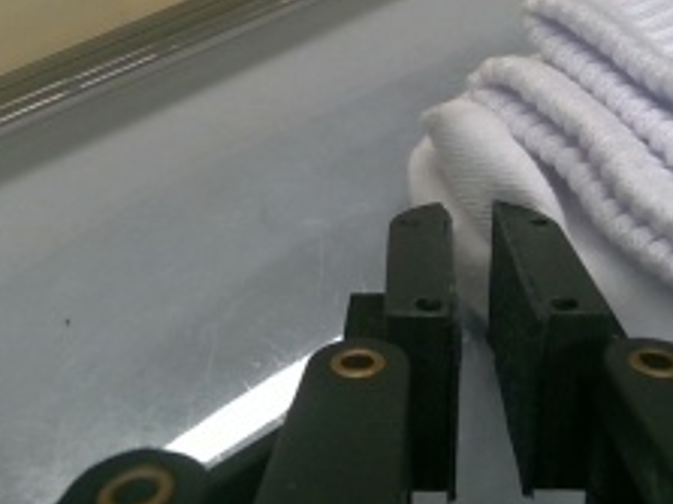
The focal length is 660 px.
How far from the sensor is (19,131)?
15.3cm

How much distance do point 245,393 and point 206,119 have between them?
6.5cm

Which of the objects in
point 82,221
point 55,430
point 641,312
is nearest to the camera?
point 641,312

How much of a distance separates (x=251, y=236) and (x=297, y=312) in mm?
20

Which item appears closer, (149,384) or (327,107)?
(149,384)

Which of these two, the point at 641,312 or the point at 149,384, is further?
the point at 149,384

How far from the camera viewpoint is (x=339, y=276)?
0.13 m

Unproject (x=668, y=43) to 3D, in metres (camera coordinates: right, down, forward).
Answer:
(0.060, -0.038, 0.112)

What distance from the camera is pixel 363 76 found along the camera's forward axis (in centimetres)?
15.5

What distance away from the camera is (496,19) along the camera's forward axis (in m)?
0.16

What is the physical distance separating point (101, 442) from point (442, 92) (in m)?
0.10

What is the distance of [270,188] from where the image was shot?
0.466ft

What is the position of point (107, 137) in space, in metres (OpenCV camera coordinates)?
(-0.051, -0.026, 0.151)

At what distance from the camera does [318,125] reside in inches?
5.87

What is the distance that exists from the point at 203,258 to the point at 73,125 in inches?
1.89

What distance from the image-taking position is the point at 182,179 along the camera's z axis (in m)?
0.14

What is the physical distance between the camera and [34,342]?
0.13 m

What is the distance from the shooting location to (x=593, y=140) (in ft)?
0.34

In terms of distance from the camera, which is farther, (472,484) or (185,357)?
(185,357)

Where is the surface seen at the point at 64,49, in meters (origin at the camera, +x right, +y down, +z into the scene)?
(-0.059, -0.044, 0.148)

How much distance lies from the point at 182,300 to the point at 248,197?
0.03m

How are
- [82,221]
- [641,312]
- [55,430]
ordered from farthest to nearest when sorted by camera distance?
[82,221], [55,430], [641,312]

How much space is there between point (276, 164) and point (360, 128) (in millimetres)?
21
